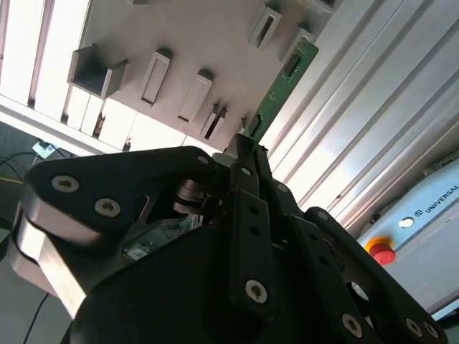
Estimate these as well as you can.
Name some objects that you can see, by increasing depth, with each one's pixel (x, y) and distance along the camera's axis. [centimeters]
gray rectangular socket: [302, 33], 25.6 cm
gray rectangular socket: [265, 28], 25.9 cm
gray metal plate: [214, 35], 28.0 cm
gray rectangular socket: [157, 69], 29.1 cm
gray rectangular socket: [201, 85], 29.6 cm

